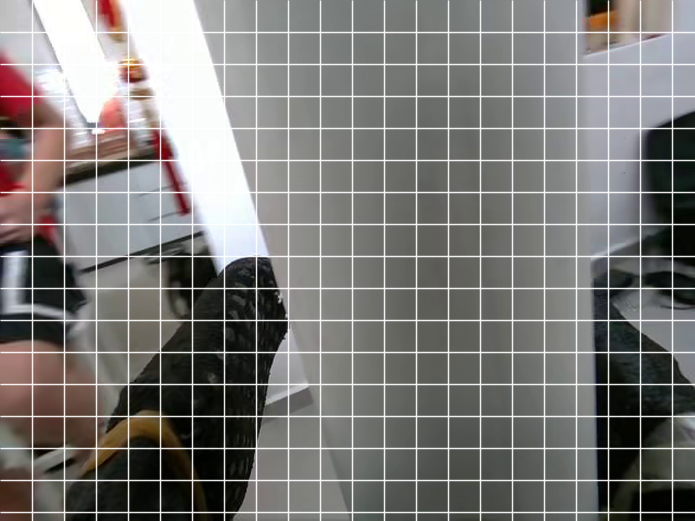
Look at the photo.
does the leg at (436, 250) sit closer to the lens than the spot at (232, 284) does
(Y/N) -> Y.
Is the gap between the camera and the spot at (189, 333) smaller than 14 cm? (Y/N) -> Y.
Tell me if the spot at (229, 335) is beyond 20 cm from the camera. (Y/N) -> N.
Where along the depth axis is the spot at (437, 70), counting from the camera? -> 6.9 cm.
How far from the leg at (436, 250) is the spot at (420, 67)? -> 3.4 cm.
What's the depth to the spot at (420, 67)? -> 7.1 cm.
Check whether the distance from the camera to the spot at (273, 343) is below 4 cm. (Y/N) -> N.
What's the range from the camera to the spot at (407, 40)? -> 7.0 cm.
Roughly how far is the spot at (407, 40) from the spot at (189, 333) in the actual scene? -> 5.7 cm.
